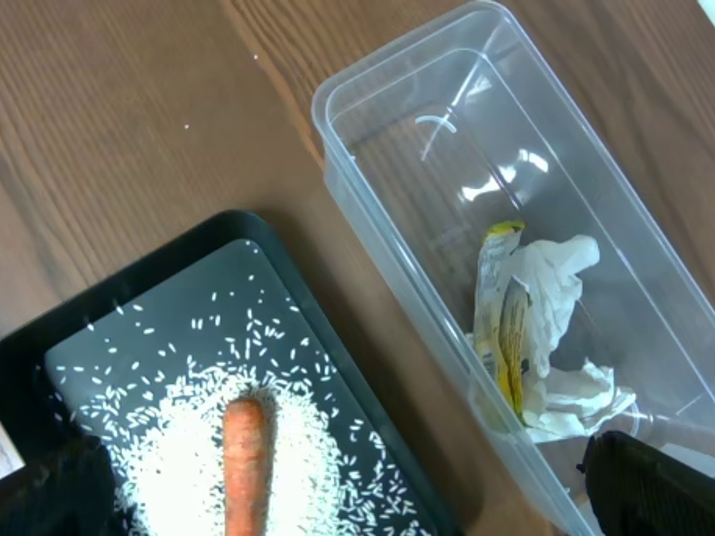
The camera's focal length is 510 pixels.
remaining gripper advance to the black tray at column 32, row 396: 183 millimeters
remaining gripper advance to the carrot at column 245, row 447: 164 millimeters
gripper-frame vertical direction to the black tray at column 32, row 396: down
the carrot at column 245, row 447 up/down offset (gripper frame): 156 millimeters down
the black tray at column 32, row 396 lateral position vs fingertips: 198 millimeters to the left
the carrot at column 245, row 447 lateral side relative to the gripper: left
